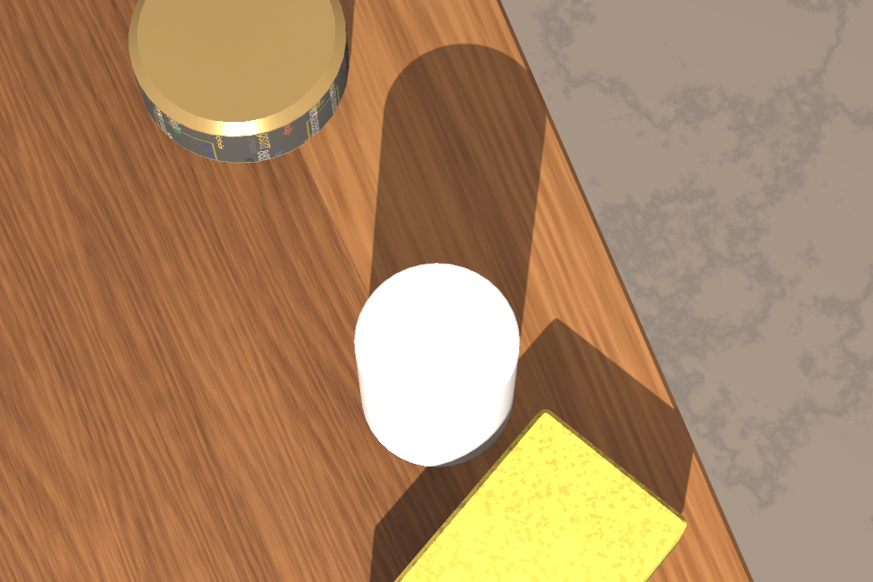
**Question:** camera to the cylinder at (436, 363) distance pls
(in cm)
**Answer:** Approximately 71.7cm

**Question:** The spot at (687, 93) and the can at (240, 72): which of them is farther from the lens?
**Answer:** The spot at (687, 93)

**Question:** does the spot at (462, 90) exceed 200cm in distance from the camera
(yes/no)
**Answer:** No

